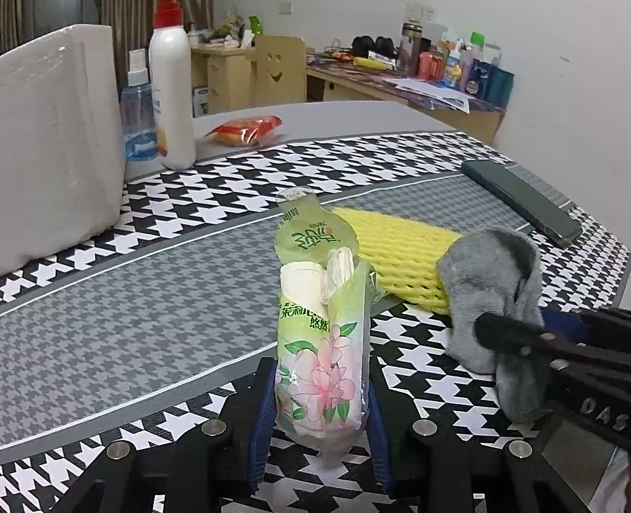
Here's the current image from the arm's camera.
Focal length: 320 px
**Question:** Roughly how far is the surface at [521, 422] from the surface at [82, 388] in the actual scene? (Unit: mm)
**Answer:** 229 mm

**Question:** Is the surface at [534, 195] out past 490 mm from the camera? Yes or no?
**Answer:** no

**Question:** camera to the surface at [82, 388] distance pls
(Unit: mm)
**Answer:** 123 mm

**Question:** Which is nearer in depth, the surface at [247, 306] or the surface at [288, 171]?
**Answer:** the surface at [247, 306]

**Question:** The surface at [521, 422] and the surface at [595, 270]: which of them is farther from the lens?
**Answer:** the surface at [595, 270]

